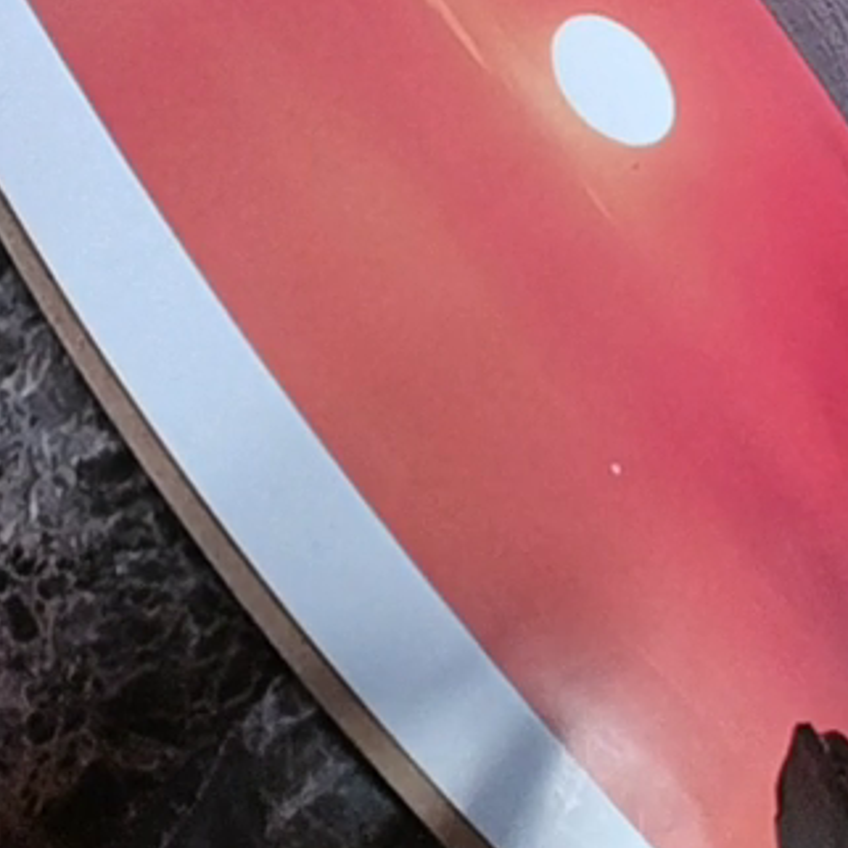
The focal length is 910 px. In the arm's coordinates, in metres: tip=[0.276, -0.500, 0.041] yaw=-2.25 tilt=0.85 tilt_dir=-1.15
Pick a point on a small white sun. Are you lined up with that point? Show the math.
Small white sun: pixel (608, 70)
Where the gripper would land if lowered vertically: (445, 759)
Offset right in the image ≈ 0.030 m
Offset up in the image ≈ 0.111 m
Image right, in the arm's axes = (cos(yaw), sin(yaw)) = (cos(-2.25), sin(-2.25)) = (-0.628, -0.778)
Image up, in the arm's axes = (-sin(yaw), cos(yaw)) = (0.778, -0.628)
Move = offset right × image right + offset up × image up = 0.030 × (-0.628, -0.778) + 0.111 × (0.778, -0.628) = (0.068, -0.093) m
Goal = tip + move = (0.276, -0.500) + (0.068, -0.093) = (0.344, -0.593) m
Distance to move = √(0.068² + (-0.093)²) = 0.115 m
Lined up (within 0.02 m)? 0.115 ≥ 0.02, so no
